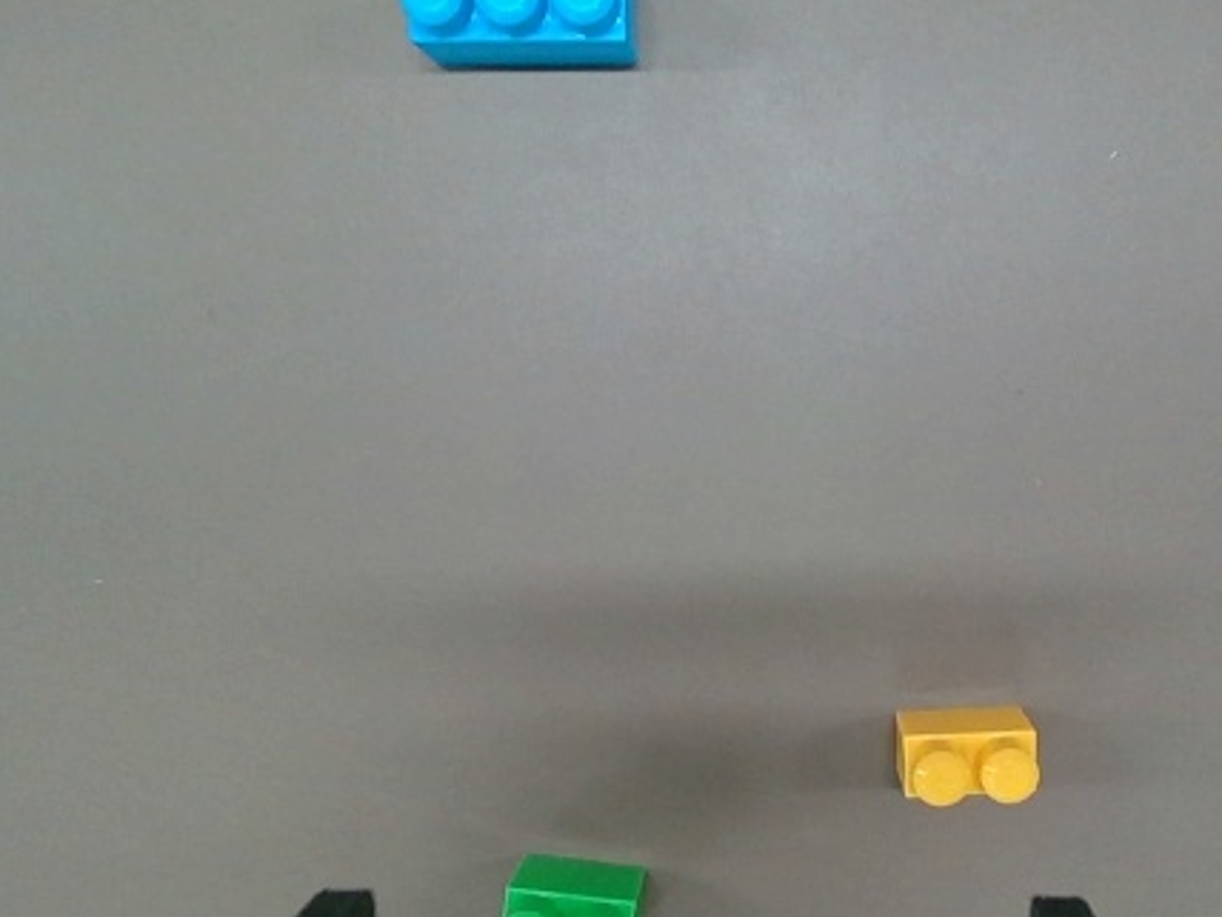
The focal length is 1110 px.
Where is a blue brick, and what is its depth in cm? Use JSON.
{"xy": [503, 15], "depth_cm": 46.6}
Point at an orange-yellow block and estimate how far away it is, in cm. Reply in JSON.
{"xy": [955, 752], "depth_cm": 51.2}
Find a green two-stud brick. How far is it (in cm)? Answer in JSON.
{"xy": [569, 904], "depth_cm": 52.7}
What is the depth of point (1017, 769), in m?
0.506
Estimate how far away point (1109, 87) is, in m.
0.511
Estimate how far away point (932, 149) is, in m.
0.516
